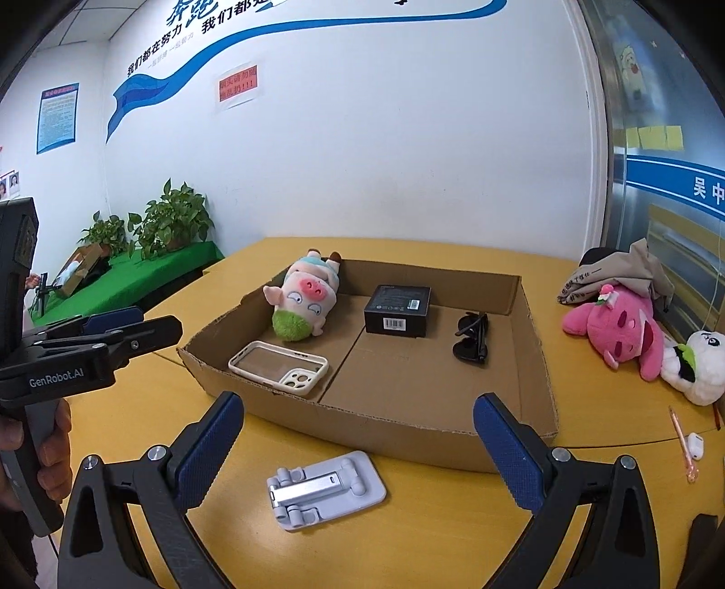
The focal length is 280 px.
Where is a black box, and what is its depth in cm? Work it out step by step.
Position in the image: (396, 309)
Opposite edges: (366, 306), (427, 312)
Apparent size = √((427 - 366)² + (312 - 306)²) = 61 px
True size ≈ 9.9 cm
Distance from the camera = focal length × true size / apparent size = 280 × 9.9 / 61 = 45.4 cm
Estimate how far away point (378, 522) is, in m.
0.201
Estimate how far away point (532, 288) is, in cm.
59.0
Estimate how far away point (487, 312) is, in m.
0.491
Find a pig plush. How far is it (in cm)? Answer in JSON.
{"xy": [306, 297], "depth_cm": 41.7}
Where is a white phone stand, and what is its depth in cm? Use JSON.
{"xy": [323, 491], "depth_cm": 21.4}
